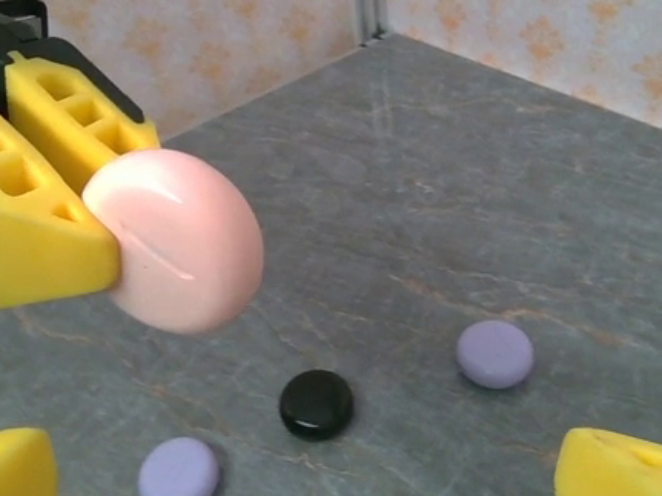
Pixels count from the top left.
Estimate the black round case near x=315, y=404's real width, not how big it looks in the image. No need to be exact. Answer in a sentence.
The real-world width of the black round case near x=315, y=404 is close to 48 mm.

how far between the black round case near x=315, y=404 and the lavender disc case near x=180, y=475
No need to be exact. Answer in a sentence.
The direct distance between the black round case near x=315, y=404 and the lavender disc case near x=180, y=475 works out to 93 mm.

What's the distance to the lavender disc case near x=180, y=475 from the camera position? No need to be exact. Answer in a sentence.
From where the picture was taken, the lavender disc case near x=180, y=475 is about 365 mm away.

